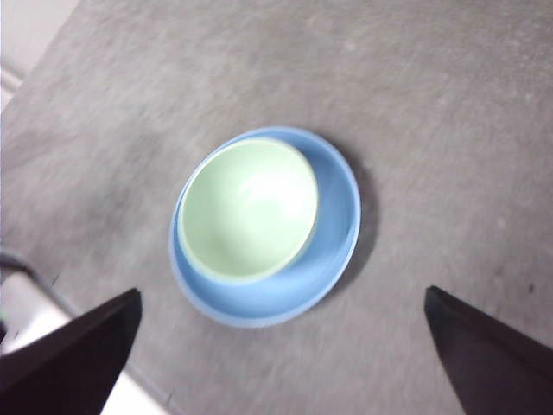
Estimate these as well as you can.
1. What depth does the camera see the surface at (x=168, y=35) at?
21.6 in
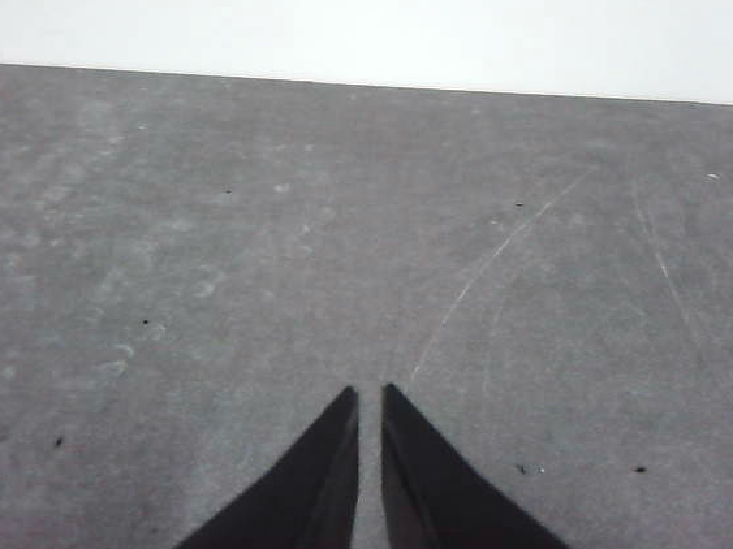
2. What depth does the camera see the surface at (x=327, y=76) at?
26.4 in
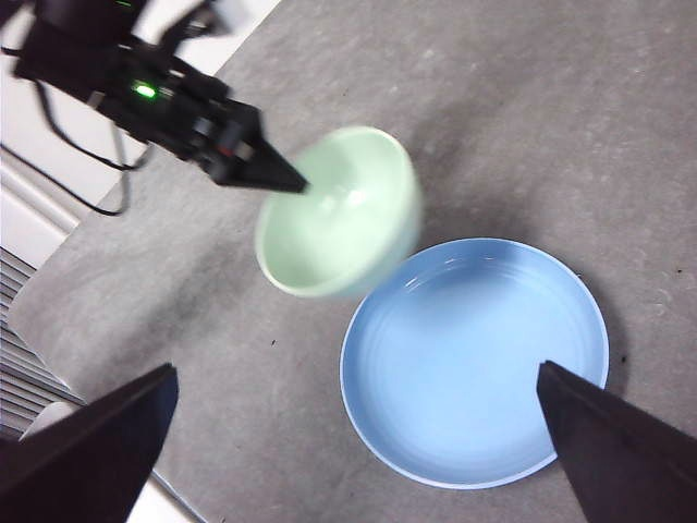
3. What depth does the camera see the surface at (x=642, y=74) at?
18.6 in
